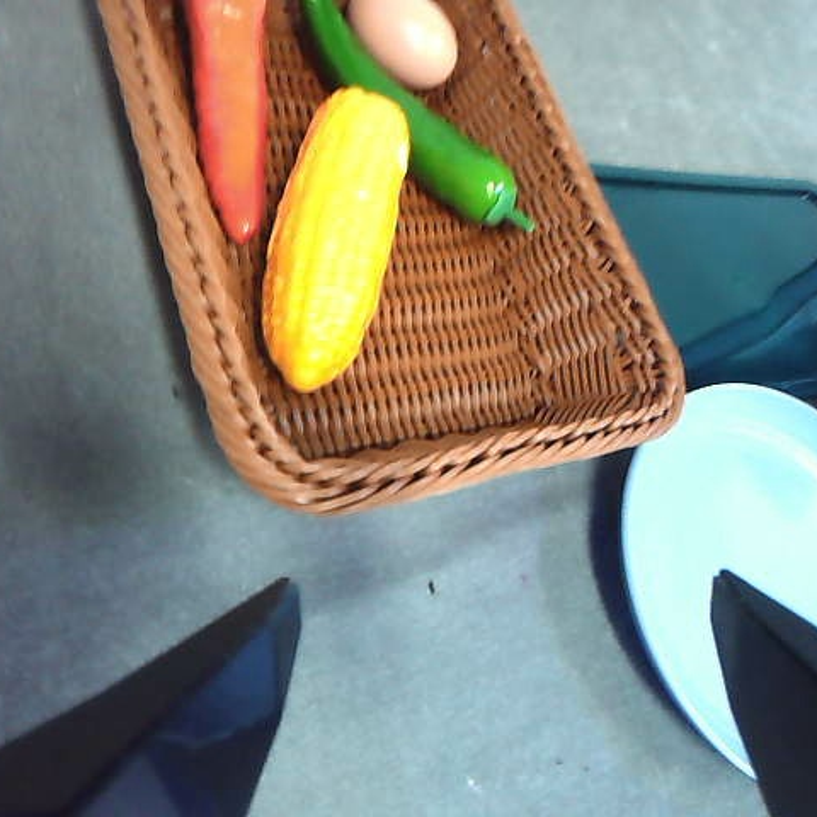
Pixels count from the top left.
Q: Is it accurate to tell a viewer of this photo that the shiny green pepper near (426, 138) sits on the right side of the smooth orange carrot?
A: yes
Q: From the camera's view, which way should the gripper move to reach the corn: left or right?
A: left
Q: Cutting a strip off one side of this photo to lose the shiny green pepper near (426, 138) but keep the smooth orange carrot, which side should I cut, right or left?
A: right
